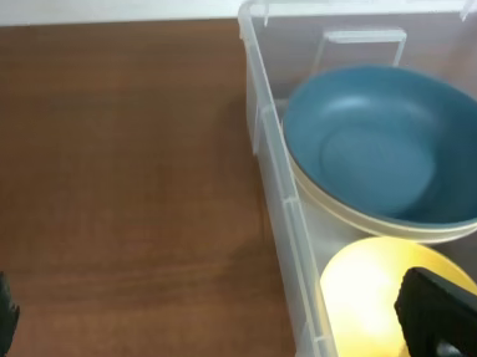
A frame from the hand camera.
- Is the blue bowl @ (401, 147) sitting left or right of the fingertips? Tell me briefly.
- Right for the blue bowl @ (401, 147).
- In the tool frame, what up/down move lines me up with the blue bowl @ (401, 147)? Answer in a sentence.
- It's 4.4 in down in the gripper's frame.
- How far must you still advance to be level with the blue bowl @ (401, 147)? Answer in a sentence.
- I'd say 12.2 in.
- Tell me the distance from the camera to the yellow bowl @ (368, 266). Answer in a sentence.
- It's about 12.3 in away.
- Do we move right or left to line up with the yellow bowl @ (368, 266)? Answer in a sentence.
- I'm going with right.
